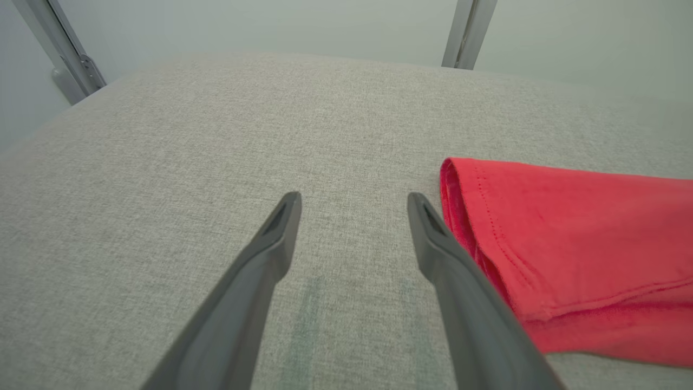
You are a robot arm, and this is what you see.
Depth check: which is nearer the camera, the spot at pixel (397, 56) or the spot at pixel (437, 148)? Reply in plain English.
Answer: It looks like the spot at pixel (437, 148) is nearer.
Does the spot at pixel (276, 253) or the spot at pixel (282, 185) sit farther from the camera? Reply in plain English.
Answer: That would be the spot at pixel (282, 185).
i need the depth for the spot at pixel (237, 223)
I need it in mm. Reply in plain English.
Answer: About 162 mm from the camera.
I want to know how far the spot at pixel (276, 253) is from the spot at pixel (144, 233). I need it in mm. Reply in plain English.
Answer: I'd say 128 mm.
